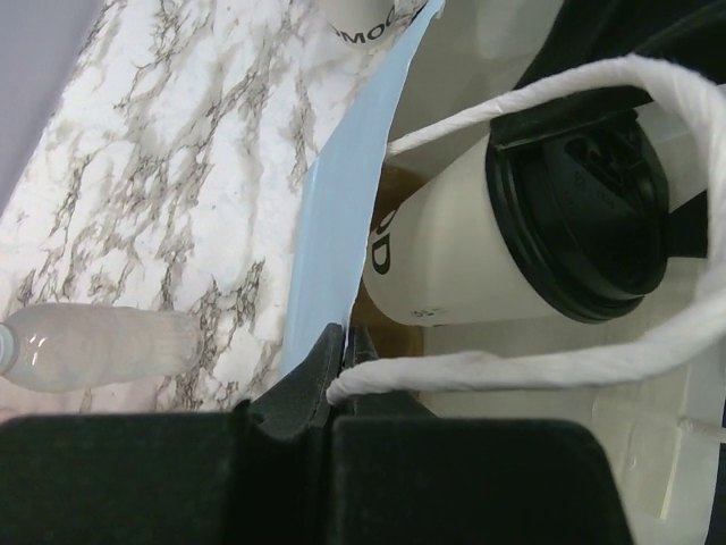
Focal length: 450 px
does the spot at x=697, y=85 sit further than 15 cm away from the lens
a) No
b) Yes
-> a
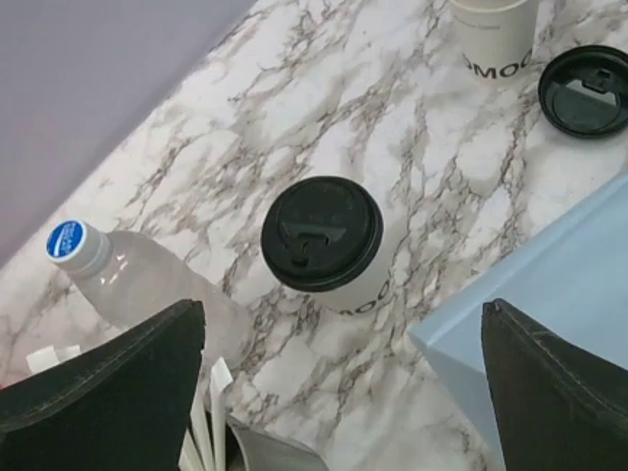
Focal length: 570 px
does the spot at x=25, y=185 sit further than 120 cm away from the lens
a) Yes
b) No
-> b
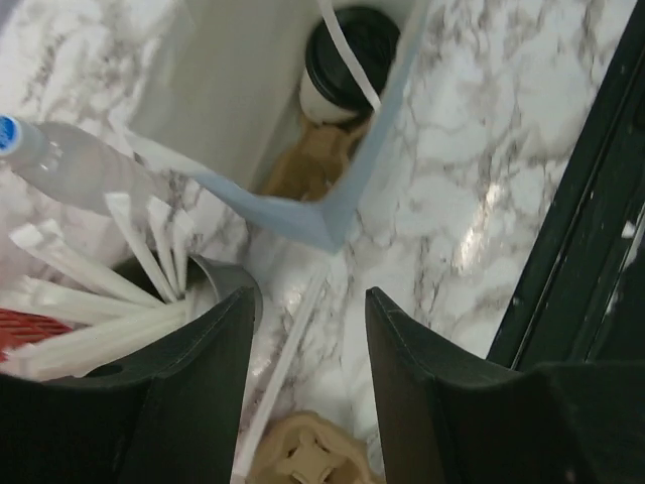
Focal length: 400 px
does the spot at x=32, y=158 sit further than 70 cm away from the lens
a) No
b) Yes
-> a
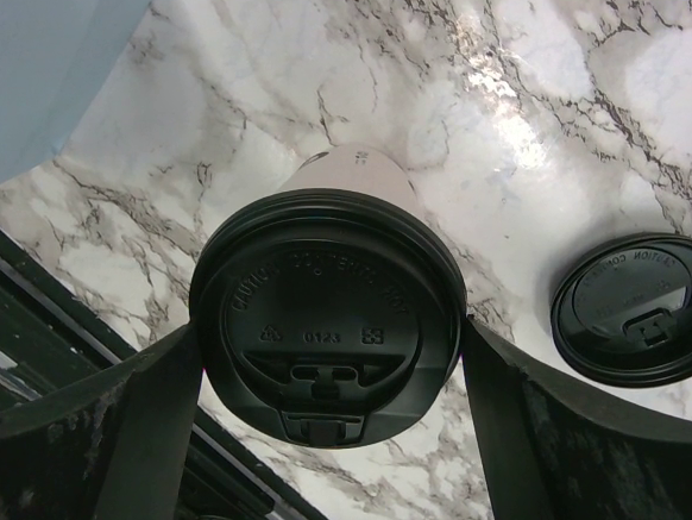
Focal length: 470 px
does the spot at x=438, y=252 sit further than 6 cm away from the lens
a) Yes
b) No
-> a
